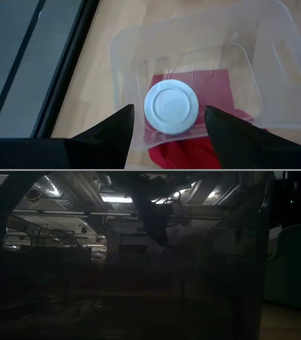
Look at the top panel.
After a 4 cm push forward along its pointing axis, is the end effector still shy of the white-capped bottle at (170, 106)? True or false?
False.
